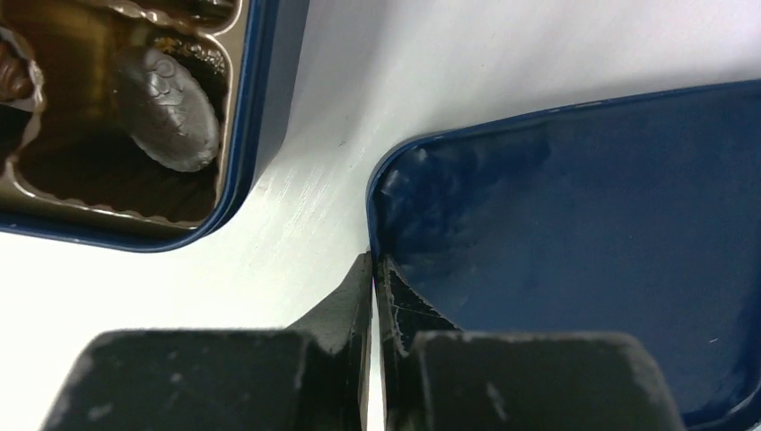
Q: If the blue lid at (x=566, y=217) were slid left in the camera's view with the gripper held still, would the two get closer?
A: yes
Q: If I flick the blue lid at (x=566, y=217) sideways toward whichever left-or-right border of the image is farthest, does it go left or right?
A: left
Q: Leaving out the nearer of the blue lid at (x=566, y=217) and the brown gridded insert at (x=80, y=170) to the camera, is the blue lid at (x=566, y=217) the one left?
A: yes
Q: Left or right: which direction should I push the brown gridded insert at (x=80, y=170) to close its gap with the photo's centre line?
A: right
